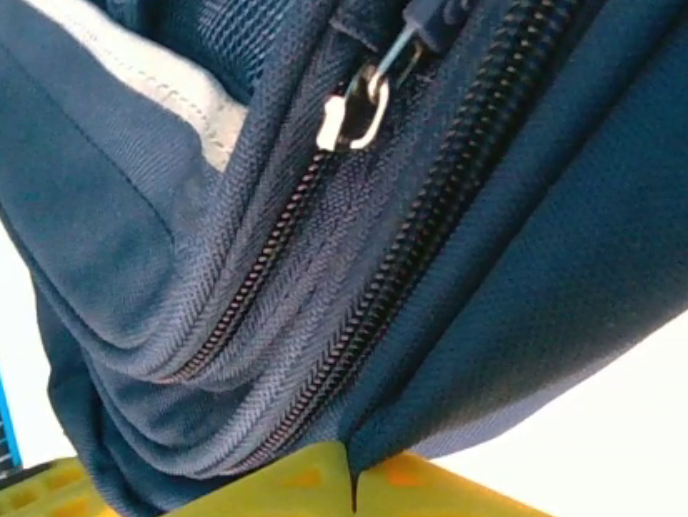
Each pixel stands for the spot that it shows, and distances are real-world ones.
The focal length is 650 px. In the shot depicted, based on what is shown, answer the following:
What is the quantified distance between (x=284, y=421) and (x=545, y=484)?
0.121m

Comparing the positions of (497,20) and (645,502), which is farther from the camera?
(645,502)

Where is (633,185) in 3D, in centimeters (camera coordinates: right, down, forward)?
(3.2, -0.8, 7.1)

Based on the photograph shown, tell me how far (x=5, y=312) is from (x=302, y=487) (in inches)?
20.17

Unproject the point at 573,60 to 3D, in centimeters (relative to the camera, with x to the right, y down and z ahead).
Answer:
(2.5, -2.2, 7.1)

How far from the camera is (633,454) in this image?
171 mm

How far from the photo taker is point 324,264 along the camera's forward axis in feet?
0.310

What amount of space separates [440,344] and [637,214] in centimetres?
2.8

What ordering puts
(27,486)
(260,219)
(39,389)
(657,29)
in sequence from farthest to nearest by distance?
(39,389) → (27,486) → (260,219) → (657,29)

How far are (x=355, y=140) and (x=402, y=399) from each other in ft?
0.114

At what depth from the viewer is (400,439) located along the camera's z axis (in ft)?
0.276

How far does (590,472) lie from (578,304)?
4.90 inches

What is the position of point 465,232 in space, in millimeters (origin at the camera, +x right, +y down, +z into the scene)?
(15, -3, 81)

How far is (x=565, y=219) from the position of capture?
7.5cm

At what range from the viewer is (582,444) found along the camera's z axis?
0.181m

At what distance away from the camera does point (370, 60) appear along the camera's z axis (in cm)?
8.3

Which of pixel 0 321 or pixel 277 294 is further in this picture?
pixel 0 321

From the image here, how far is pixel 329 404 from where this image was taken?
0.318 feet

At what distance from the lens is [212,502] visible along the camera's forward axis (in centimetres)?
7.3

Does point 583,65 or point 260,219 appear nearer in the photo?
point 583,65

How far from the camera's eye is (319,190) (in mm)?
93

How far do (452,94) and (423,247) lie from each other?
20 millimetres

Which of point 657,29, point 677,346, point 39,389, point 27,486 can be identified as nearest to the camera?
point 657,29
